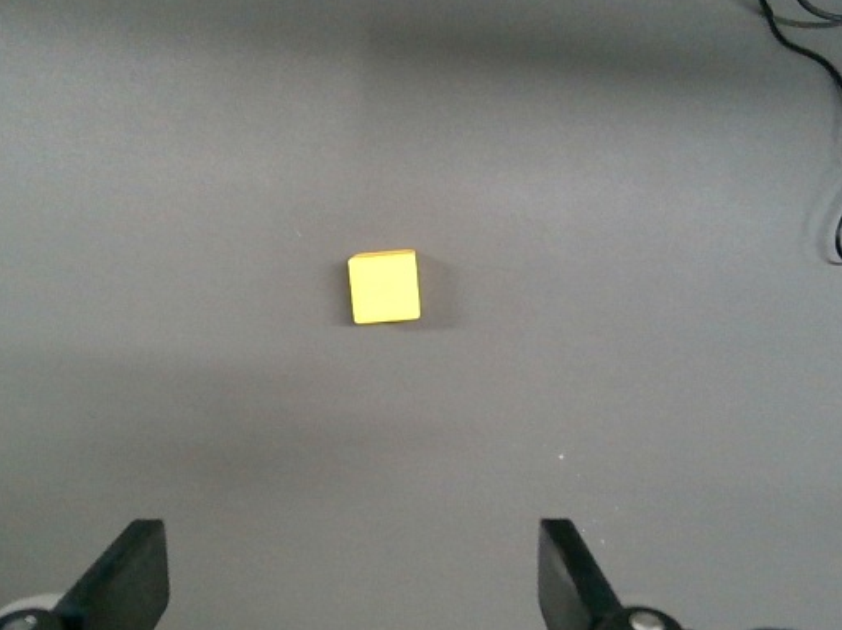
the block @ 383,278 physical width: 5.0 cm
the block @ 383,278 camera depth: 47.3 cm
